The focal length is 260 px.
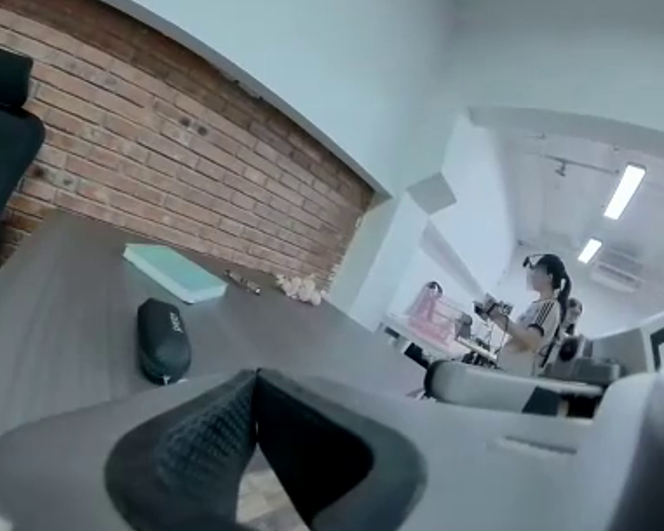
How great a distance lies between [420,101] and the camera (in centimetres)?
146.4

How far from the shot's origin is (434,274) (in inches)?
115.62

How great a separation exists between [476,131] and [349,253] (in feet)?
3.989

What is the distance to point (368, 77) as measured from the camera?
1097 millimetres

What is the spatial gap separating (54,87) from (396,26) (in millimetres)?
1578

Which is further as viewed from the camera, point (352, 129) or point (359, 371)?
point (352, 129)

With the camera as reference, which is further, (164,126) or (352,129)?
(352,129)

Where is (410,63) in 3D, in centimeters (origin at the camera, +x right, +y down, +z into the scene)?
(51.2, -112.0, 129.2)

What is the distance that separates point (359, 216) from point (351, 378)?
1151 mm

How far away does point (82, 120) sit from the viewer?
1.589ft

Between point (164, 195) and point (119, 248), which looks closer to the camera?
point (119, 248)

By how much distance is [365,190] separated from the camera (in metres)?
1.557

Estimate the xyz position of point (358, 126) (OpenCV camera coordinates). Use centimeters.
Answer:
(14.5, -63.7, 114.8)

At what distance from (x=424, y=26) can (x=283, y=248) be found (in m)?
1.621

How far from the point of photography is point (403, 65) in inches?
49.26

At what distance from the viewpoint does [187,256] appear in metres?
0.808

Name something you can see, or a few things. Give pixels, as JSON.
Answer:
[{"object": "glasses case", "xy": [162, 340]}]

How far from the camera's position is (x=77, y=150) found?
19.90 inches
